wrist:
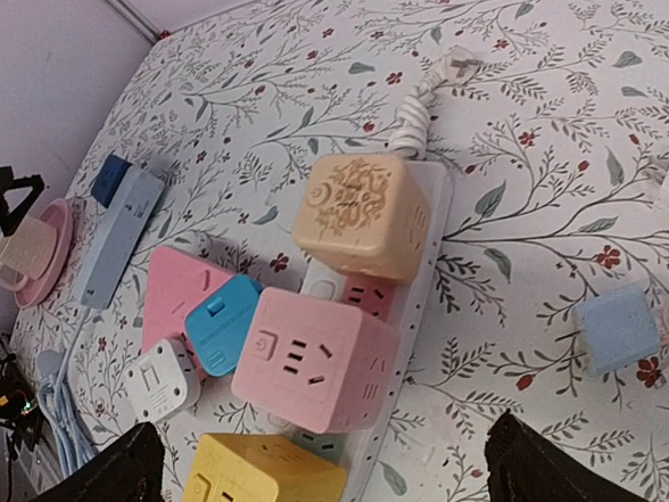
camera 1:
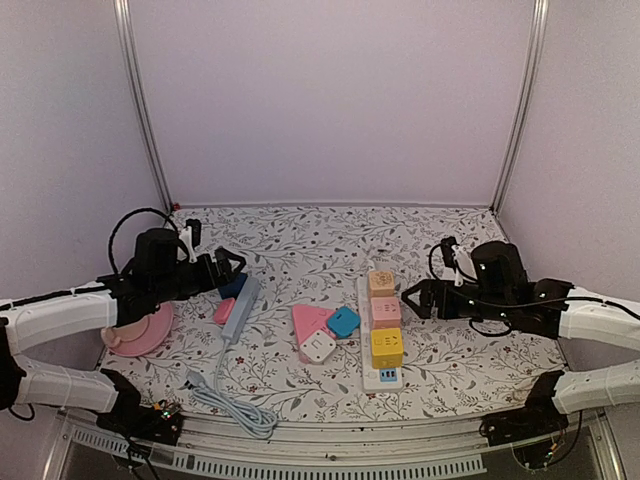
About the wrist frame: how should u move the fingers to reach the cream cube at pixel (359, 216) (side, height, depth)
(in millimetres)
Right by 17 millimeters, up by 22 millimeters, forward by 113 millimeters

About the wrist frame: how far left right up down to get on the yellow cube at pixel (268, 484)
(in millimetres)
Left by 25 millimeters, down by 70 millimeters

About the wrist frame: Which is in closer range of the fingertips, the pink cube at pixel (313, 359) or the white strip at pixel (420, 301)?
The pink cube

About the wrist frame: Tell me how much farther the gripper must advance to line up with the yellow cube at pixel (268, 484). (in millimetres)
28 millimeters

